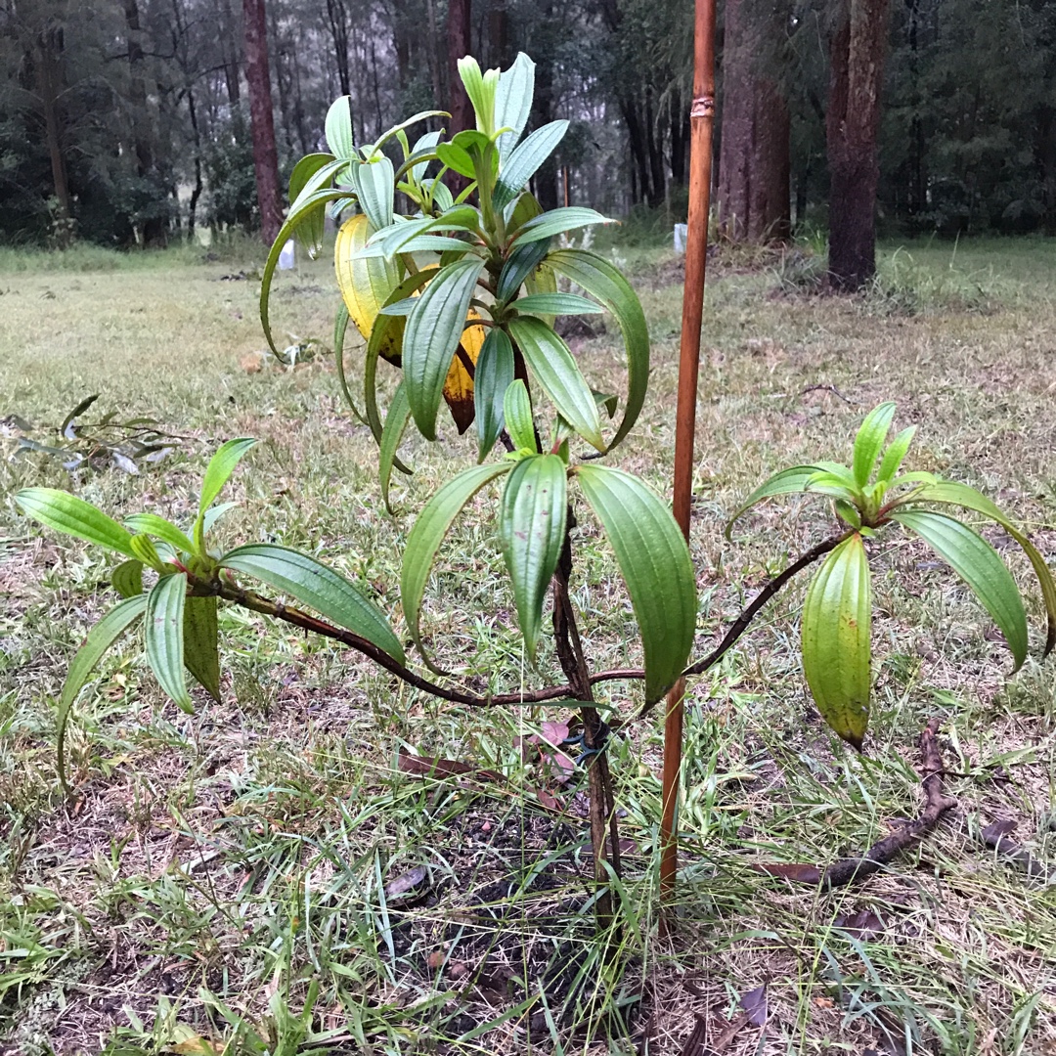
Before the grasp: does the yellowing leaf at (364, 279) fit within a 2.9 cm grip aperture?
No
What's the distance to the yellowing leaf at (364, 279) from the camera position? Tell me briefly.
Roughly 82.3 cm.
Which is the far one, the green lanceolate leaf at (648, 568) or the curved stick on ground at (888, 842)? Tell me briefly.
Farther: the curved stick on ground
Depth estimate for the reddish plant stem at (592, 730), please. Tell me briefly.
87.6 cm.
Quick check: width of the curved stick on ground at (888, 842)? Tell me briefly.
I'd say 1.8 cm.
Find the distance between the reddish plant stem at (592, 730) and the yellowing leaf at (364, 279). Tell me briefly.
Close to 36.3 cm.
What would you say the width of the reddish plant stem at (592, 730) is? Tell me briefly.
Somewhere near 1.2 cm.
